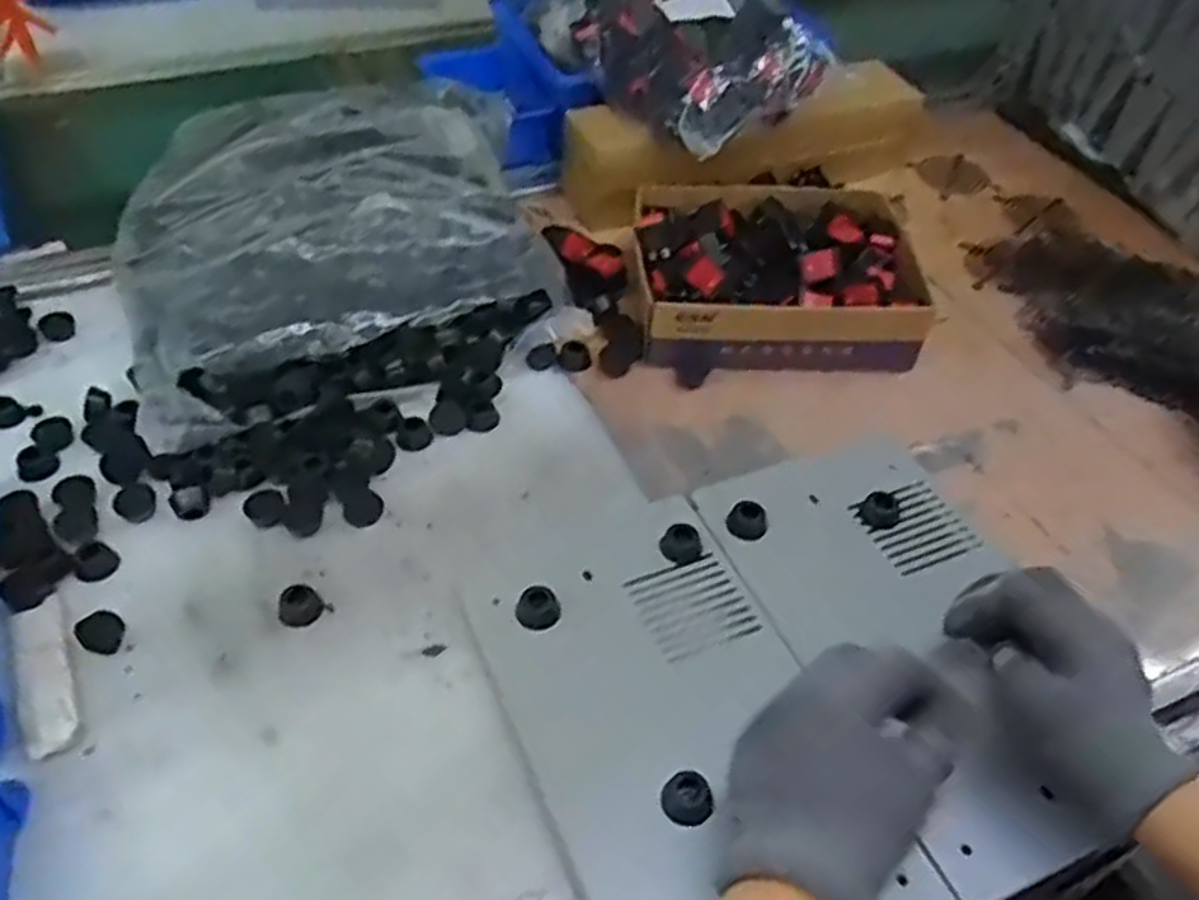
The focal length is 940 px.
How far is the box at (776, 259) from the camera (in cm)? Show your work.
Opposite edges: (637, 284), (925, 280)
Actual size: about 22.3 cm
Size in the image = sqrt((925 - 637)^2 + (284 - 280)^2) = 288 px
Depth = focal length * actual size / size in the image = 940 * 22.3 / 288 = 72.8 cm
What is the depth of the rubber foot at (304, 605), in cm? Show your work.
Opposite edges: (278, 605), (326, 606)
Actual size: about 2.8 cm
Size in the image = sqrt((326 - 278)^2 + (606 - 605)^2) = 48 px
Depth = focal length * actual size / size in the image = 940 * 2.8 / 48 = 54.8 cm
